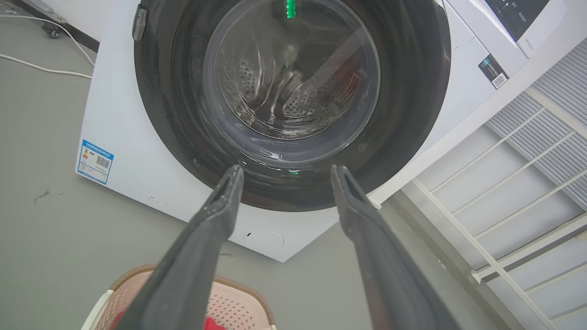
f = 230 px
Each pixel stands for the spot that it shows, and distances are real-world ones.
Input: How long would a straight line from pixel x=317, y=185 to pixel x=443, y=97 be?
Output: Just about 28 cm.
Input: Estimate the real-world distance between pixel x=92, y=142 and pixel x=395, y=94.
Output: Approximately 63 cm.
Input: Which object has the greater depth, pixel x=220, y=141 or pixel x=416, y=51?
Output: Pixel x=220, y=141 is deeper.
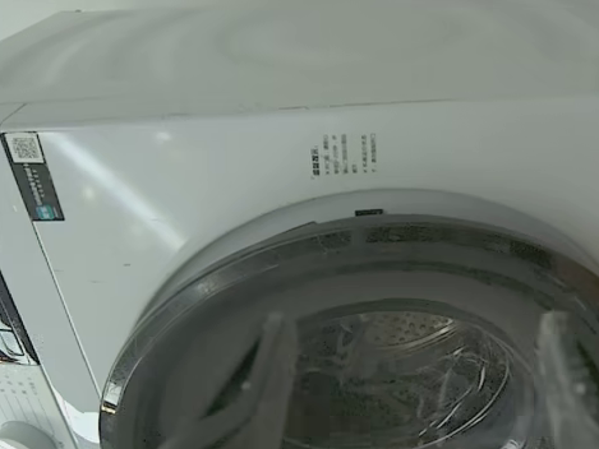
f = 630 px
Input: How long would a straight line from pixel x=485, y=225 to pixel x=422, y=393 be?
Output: Just about 25 cm.
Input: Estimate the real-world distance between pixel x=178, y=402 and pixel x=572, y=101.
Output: Approximately 37 cm.
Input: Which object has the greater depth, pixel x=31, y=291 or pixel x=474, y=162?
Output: Pixel x=31, y=291 is deeper.
